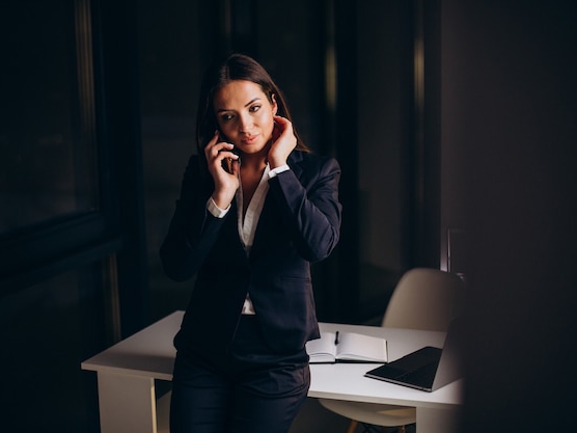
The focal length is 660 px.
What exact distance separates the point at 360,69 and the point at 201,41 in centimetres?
137

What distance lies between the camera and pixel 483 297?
0.34 m

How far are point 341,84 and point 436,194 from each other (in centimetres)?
109

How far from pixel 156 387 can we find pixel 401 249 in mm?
2356

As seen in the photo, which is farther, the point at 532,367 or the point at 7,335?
the point at 7,335

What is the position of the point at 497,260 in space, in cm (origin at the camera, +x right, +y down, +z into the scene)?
(11, 2, 33)

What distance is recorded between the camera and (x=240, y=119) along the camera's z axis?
71.1 inches

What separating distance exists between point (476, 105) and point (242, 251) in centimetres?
149

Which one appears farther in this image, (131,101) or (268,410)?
(131,101)

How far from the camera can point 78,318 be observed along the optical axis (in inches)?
110

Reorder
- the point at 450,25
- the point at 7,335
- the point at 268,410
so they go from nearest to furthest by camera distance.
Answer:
the point at 450,25 → the point at 268,410 → the point at 7,335

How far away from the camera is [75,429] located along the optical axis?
9.26 feet

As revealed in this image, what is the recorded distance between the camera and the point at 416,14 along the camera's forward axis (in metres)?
4.78

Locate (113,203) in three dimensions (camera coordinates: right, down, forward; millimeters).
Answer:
(-799, -62, 3020)

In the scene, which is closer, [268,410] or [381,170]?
[268,410]

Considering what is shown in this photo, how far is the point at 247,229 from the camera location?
1854mm

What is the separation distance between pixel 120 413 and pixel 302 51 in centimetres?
264

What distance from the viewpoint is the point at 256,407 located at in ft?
5.56

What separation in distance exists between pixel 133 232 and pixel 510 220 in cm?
282

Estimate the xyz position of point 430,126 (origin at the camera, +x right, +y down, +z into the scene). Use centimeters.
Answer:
(105, -67, 486)

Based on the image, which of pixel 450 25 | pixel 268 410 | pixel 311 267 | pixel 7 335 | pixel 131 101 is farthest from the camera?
pixel 311 267

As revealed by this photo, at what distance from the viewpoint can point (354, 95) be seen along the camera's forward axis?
4360 millimetres

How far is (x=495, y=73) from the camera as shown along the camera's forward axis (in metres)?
0.32
